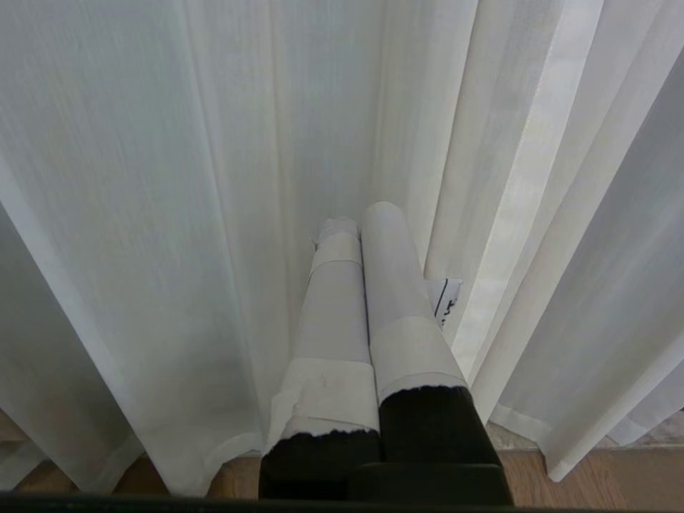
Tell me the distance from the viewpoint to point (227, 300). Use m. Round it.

0.60 meters

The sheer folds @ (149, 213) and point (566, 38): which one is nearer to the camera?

Point (566, 38)

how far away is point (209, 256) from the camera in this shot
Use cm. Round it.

53 centimeters

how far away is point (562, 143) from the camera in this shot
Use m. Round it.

0.36 meters

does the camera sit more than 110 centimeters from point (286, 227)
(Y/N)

N

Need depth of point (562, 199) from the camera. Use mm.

408 millimeters

